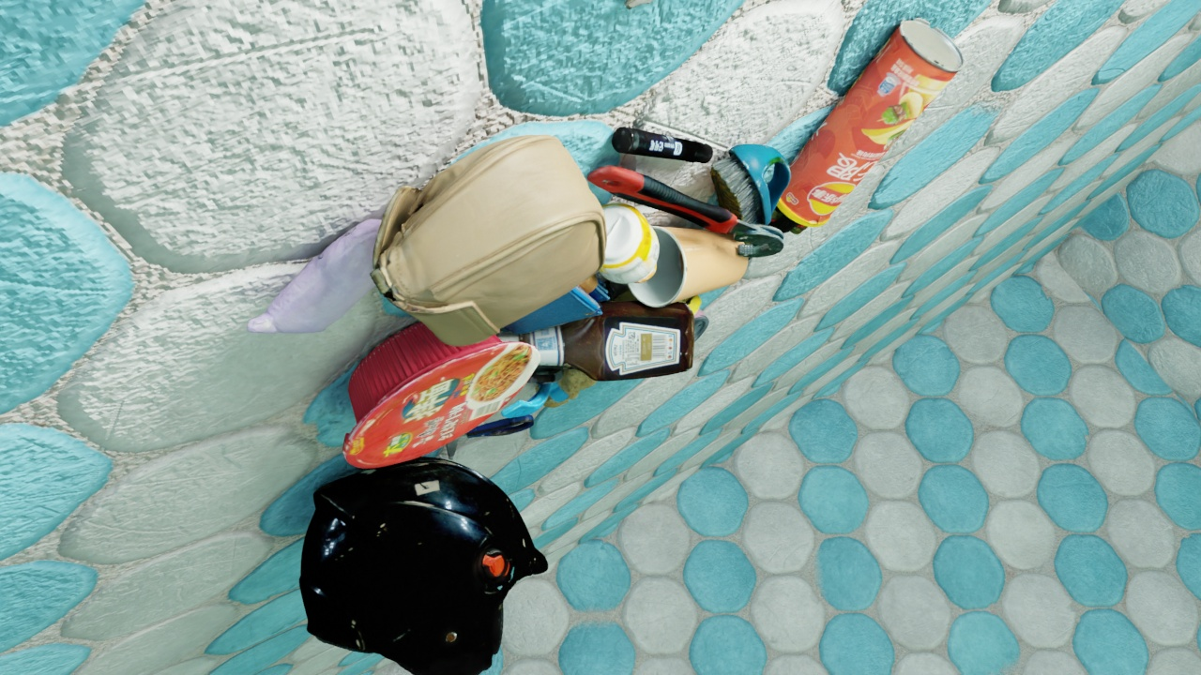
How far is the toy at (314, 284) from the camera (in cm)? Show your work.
Edge pixels: (260, 332), (381, 220)
True size parallel to the image plane ≈ 11.0 cm
Size in the image = √((381 − 260)² + (332 − 220)²) = 165 px
Focal length ≈ 860 px
Distance = focal length × true size ÷ size in the image = 860 × 11.0 ÷ 165 = 57.3 cm
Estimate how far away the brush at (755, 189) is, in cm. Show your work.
Edge pixels: (751, 144), (751, 223)
True size parallel to the image plane ≈ 7.6 cm
Size in the image = 223 − 144 = 79 px
Distance = focal length × true size ÷ size in the image = 860 × 7.6 ÷ 79 = 82.7 cm
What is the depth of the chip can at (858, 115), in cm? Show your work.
Edge pixels: (941, 31), (785, 231)
True size parallel to the image plane ≈ 24.8 cm
Size in the image = √((941 − 785)² + (231 − 31)²) = 254 px
Distance = focal length × true size ÷ size in the image = 860 × 24.8 ÷ 254 = 84.0 cm
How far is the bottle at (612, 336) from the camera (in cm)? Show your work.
Edge pixels: (505, 338), (695, 338)
True size parallel to the image plane ≈ 19.0 cm
Size in the image = 695 − 505 = 190 px
Distance = focal length × true size ÷ size in the image = 860 × 19.0 ÷ 190 = 86.0 cm
